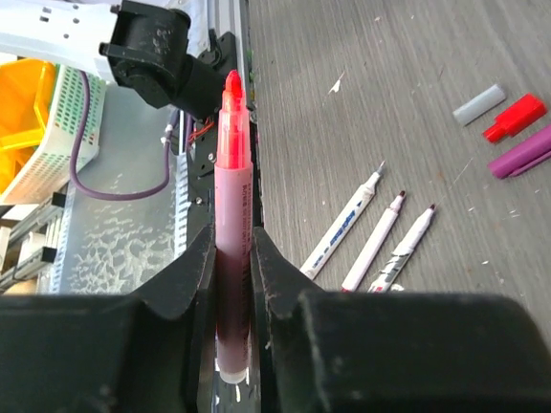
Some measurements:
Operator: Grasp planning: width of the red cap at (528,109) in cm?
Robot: 1.6 cm
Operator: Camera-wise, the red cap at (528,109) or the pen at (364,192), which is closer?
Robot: the red cap
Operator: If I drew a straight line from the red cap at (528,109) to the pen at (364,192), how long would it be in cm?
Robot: 11.4 cm
